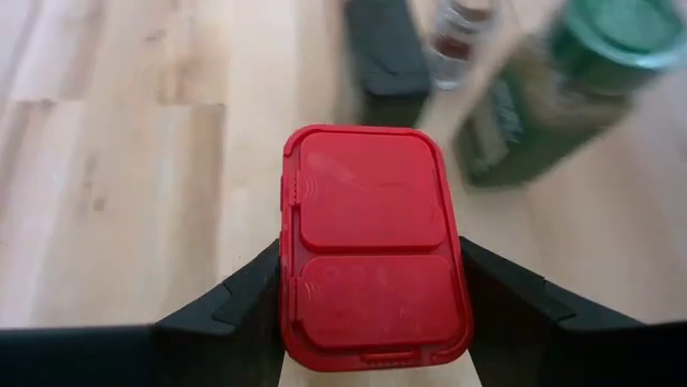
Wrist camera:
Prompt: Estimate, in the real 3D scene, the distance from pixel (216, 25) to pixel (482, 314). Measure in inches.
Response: 10.1 inches

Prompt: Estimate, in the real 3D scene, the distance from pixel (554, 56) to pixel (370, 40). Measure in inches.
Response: 2.7 inches

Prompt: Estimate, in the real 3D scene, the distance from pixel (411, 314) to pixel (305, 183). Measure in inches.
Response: 1.6 inches

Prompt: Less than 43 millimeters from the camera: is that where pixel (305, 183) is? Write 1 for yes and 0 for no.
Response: 0

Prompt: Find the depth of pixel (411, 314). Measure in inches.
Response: 3.2 inches

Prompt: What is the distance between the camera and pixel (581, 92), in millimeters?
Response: 126 millimeters

